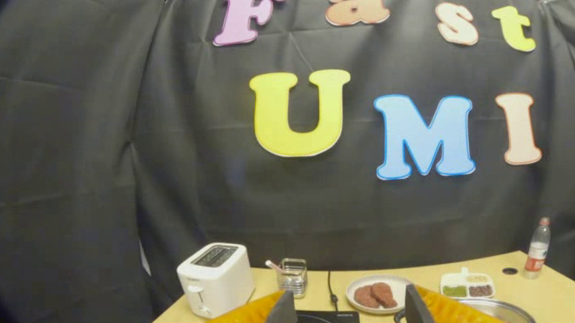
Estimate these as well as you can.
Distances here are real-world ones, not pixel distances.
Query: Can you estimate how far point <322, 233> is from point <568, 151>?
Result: 1145 millimeters
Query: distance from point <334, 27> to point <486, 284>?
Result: 1138 millimeters
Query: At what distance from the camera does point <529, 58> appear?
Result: 715 millimeters
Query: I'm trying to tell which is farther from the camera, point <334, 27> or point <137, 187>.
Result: Point <137, 187>
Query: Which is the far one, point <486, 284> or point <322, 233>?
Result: Point <322, 233>
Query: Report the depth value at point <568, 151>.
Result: 657 millimeters
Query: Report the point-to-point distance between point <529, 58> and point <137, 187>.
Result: 1831 millimeters
